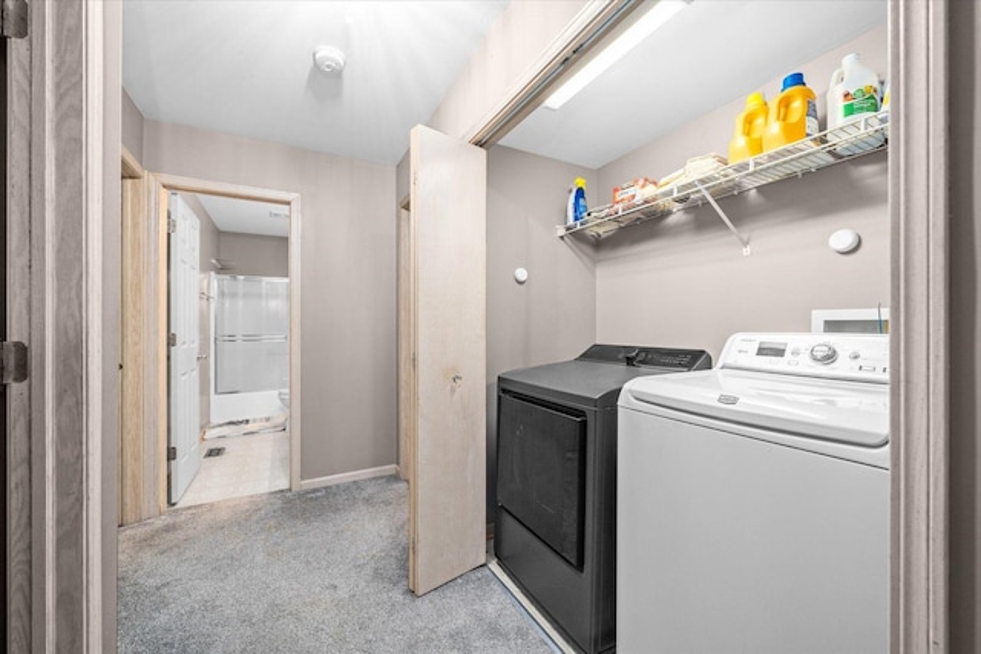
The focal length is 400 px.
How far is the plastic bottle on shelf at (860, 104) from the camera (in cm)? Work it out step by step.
Edge pixels: (849, 53), (860, 154)
Physical size ≈ 32.3 cm
Size in the image = √((860 - 849)² + (154 - 53)²) = 102 px
Distance = focal length · physical size / size in the image = 400 · 32.3 / 102 = 126.7 cm
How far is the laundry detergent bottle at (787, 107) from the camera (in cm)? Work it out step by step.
Edge pixels: (790, 73), (790, 145)
Physical size ≈ 25.2 cm
Size in the image = 145 - 73 = 72 px
Distance = focal length · physical size / size in the image = 400 · 25.2 / 72 = 140.0 cm
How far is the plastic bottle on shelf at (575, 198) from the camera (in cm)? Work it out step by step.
Edge pixels: (578, 177), (575, 223)
Physical size ≈ 27.3 cm
Size in the image = √((578 - 575)² + (223 - 177)²) = 46 px
Distance = focal length · physical size / size in the image = 400 · 27.3 / 46 = 237.4 cm
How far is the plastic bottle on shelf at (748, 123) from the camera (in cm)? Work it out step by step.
Edge pixels: (754, 92), (742, 161)
Physical size ≈ 26.7 cm
Size in the image = √((754 - 742)² + (161 - 92)²) = 70 px
Distance = focal length · physical size / size in the image = 400 · 26.7 / 70 = 152.6 cm
